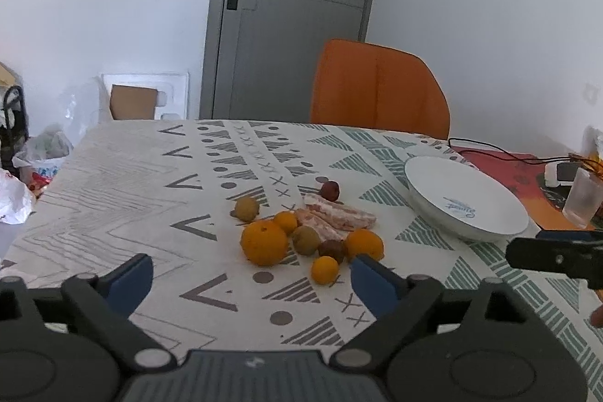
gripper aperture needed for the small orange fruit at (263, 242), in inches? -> approximately 1.6 inches
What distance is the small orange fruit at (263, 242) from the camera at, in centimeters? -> approximately 29.3 centimeters
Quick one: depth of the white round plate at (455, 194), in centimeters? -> approximately 45.9 centimeters
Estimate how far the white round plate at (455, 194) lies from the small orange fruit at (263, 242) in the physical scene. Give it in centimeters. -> approximately 34.3 centimeters
